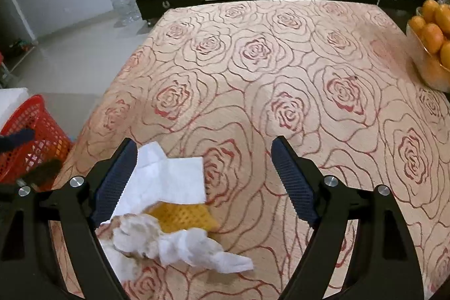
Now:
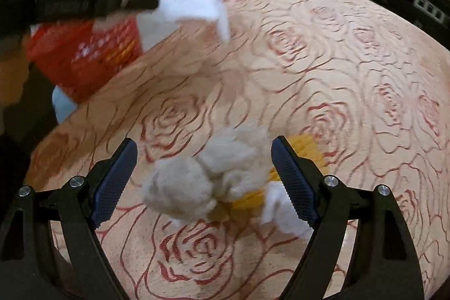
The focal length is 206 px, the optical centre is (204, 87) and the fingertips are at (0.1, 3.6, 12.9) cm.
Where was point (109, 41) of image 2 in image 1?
[47, 141]
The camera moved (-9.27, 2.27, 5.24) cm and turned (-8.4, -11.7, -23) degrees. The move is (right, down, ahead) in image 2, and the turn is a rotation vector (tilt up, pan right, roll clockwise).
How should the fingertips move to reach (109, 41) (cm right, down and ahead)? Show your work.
Same point in image 1: (47, 141)
Lens distortion: too large to triangulate
Depth by eye ≈ 23.4 cm
Right of the camera ≈ -11.9 cm
Down from the camera ≈ -5.9 cm
From the fingertips = (right, down, depth) - fingertips = (-11.9, -5.9, 23.4) - (0.1, 3.6, 12.9) = (-12.0, -9.5, 10.5) cm
Would closing now pinch that exact spot? no
